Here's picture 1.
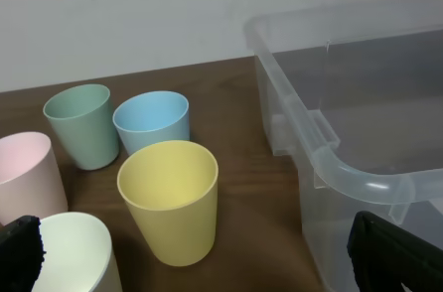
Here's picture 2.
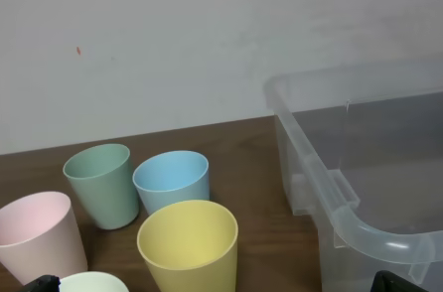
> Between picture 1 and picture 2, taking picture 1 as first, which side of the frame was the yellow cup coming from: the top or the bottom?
the top
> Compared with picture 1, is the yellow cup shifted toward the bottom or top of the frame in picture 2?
bottom
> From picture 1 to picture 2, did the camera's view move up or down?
up
